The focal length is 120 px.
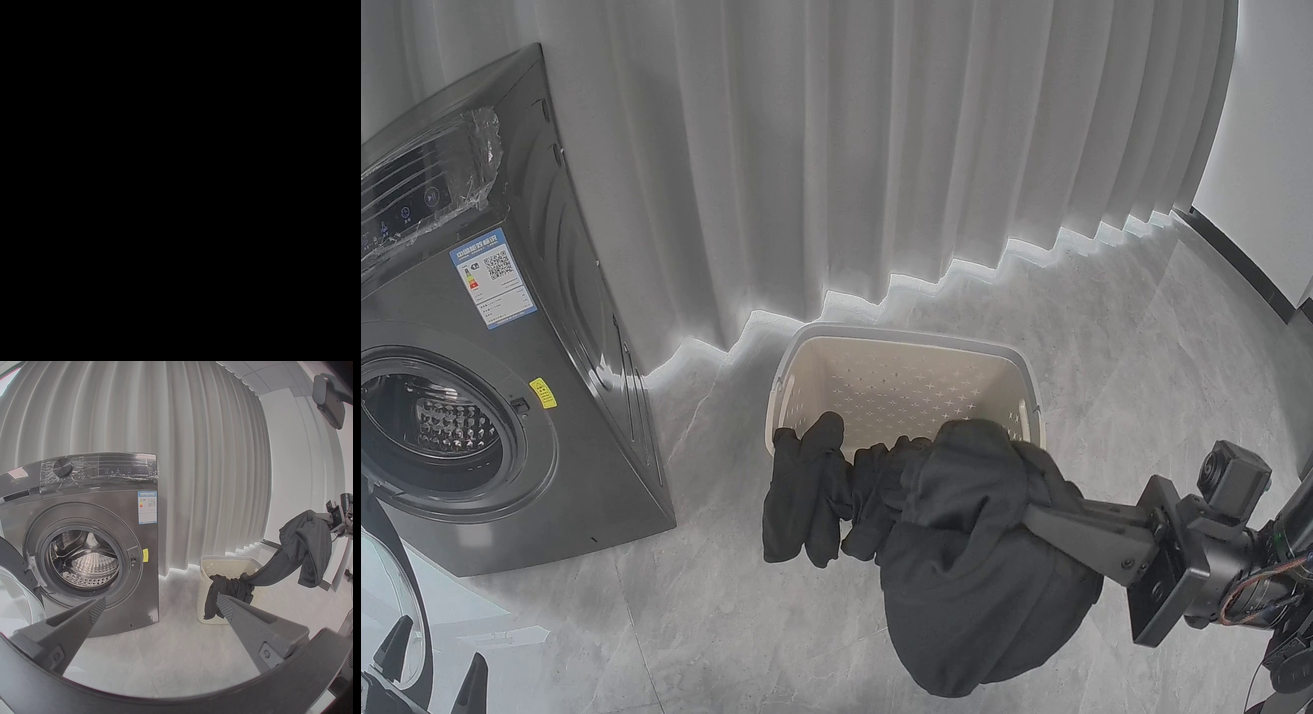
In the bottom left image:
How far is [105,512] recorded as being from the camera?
0.323 m

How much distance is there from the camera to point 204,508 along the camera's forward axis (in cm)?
106.3

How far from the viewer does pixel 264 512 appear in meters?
1.780

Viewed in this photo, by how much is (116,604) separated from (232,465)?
1474 mm

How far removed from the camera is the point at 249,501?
1413 mm

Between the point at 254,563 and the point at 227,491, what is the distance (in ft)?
2.618

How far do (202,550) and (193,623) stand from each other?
68.8 cm

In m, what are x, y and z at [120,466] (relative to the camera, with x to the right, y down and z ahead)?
(-0.160, -0.216, 0.297)

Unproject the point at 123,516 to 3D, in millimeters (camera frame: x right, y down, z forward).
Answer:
(-166, -68, 352)

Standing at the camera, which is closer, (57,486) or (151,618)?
(57,486)

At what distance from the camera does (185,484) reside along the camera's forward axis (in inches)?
35.78

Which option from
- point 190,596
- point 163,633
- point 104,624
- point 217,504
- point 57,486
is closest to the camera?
point 57,486

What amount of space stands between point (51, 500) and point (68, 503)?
58 millimetres

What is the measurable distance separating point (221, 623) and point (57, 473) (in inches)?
40.19

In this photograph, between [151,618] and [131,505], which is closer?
[131,505]

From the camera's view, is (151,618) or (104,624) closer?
(104,624)

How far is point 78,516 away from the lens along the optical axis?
28.7 centimetres

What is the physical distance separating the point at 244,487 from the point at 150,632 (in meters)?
1.616

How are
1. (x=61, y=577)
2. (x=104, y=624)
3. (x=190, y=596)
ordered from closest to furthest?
(x=61, y=577)
(x=104, y=624)
(x=190, y=596)

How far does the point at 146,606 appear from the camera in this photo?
1.675 ft

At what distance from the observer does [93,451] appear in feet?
1.822

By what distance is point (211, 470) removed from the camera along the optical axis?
96.0 centimetres

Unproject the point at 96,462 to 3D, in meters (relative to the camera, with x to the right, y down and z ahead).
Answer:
(-0.223, -0.219, 0.261)
